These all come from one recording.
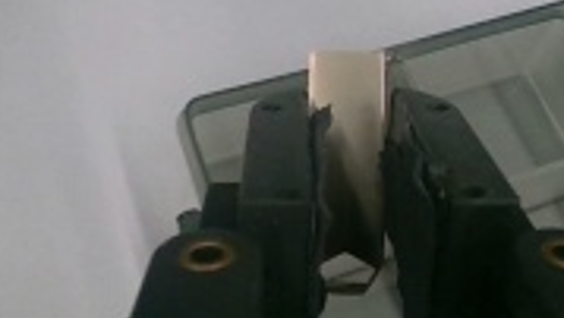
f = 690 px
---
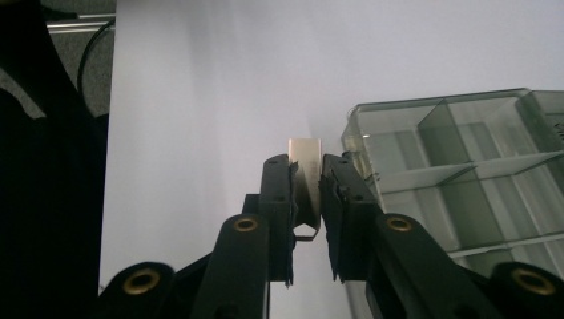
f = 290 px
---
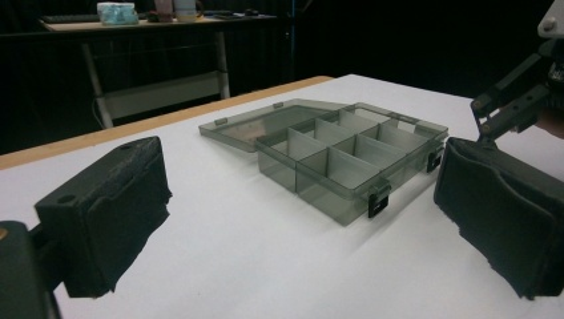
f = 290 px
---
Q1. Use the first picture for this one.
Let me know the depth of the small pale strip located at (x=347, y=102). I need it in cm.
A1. Roughly 10.0 centimetres.

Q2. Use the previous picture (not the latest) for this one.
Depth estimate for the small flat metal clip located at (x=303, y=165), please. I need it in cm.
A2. Roughly 10.1 centimetres.

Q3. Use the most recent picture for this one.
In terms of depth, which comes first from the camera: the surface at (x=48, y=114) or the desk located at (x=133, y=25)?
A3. The desk located at (x=133, y=25).

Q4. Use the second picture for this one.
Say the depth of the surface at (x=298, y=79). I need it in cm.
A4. Roughly 24.0 centimetres.

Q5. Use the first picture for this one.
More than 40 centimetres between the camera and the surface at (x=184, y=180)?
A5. No.

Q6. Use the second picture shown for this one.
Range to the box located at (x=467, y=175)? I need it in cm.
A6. Roughly 17.8 centimetres.

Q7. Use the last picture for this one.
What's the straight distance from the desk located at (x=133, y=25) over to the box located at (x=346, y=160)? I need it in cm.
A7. Roughly 115.3 centimetres.

